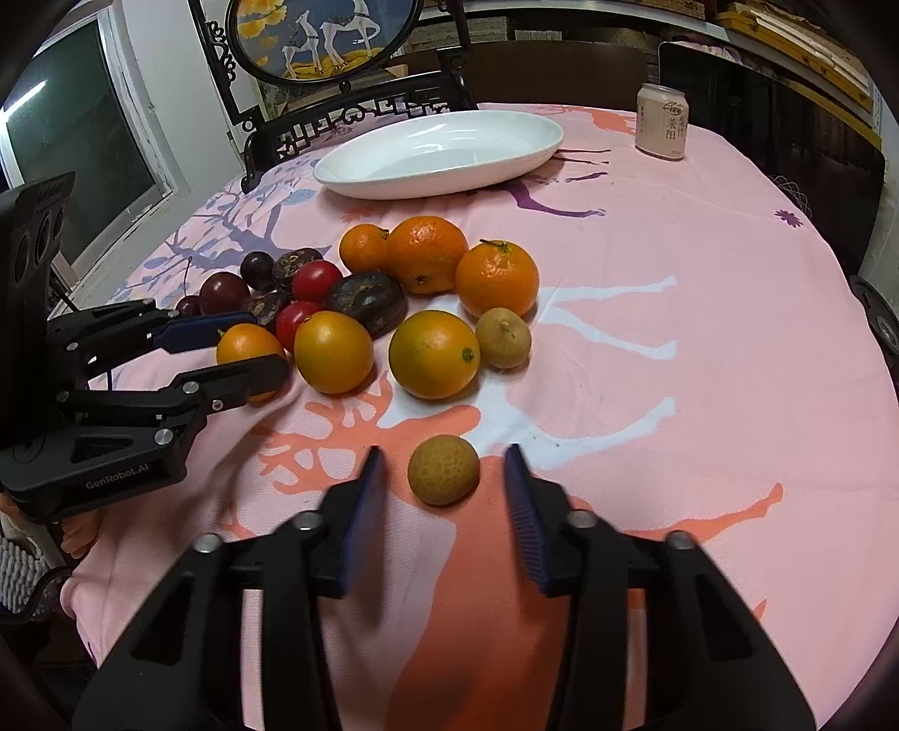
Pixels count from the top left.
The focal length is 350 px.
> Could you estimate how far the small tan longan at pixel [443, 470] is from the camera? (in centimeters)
around 11.0 cm
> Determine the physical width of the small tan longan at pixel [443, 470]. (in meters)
around 0.026 m
